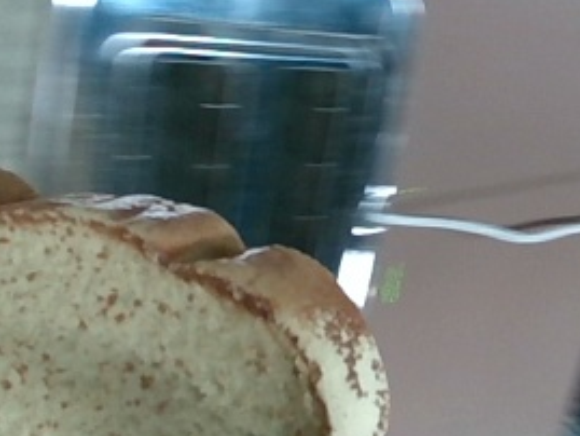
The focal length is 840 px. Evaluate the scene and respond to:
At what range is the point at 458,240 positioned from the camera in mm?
697

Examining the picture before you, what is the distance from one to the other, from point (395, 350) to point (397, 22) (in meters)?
0.419

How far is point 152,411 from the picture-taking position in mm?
171

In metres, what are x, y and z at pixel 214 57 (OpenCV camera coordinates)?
(-0.026, -0.057, 0.299)

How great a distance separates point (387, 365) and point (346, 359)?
57.3cm

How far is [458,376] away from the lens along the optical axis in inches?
30.47

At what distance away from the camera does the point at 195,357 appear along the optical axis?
6.33 inches

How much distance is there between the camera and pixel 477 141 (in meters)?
0.664

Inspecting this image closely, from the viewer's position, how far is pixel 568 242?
0.791m

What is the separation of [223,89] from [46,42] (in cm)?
6.6

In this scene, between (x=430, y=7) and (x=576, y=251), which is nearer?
(x=430, y=7)

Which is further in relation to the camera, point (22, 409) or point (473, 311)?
point (473, 311)

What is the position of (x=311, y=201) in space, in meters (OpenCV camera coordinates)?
(0.010, -0.007, 0.363)

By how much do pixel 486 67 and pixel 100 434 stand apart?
520 millimetres

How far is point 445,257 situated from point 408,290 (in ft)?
0.140

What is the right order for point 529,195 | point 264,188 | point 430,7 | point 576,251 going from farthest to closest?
point 576,251, point 529,195, point 430,7, point 264,188

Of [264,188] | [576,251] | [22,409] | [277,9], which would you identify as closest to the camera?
[22,409]

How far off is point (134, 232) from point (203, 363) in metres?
0.029

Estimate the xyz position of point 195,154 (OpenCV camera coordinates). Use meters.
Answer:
(-0.034, -0.024, 0.314)

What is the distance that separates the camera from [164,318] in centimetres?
16.3

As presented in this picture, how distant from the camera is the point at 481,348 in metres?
0.778

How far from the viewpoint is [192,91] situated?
30.2cm

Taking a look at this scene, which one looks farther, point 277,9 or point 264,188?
point 264,188
